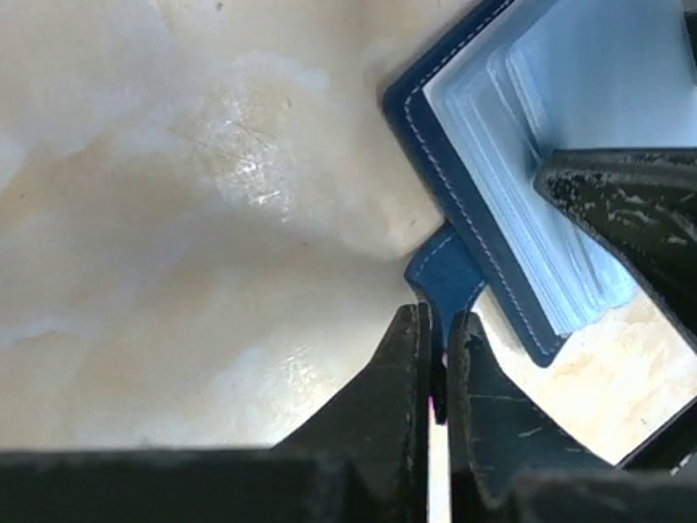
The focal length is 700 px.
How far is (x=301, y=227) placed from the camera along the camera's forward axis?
14.9cm

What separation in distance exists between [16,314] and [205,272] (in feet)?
0.107

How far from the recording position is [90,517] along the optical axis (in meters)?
0.033

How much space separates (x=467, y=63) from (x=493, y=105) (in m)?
0.011

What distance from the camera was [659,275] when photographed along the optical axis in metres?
0.151

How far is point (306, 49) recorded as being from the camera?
13.5cm

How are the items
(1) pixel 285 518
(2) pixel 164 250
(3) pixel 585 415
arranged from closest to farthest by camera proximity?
(1) pixel 285 518 < (2) pixel 164 250 < (3) pixel 585 415

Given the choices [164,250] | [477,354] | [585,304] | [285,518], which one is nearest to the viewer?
[285,518]

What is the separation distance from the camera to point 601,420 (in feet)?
0.824

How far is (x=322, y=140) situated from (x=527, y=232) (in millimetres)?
59

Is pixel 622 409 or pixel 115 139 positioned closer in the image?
pixel 115 139

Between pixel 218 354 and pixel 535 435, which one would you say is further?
pixel 218 354

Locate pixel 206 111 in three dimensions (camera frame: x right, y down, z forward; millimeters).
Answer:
(-25, -27, 129)

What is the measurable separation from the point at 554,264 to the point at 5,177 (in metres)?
0.126

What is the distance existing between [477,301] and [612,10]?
8.1 centimetres

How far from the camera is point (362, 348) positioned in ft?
0.560

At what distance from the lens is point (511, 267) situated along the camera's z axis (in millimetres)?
174

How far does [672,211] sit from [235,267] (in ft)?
0.296

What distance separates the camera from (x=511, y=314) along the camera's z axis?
0.605 feet

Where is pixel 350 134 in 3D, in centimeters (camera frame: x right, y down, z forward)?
(0.1, -2.7, 14.7)

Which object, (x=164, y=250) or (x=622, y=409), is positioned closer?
(x=164, y=250)

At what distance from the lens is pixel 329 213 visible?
15.1 centimetres

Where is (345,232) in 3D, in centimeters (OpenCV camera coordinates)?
(0.0, -0.6, 15.6)
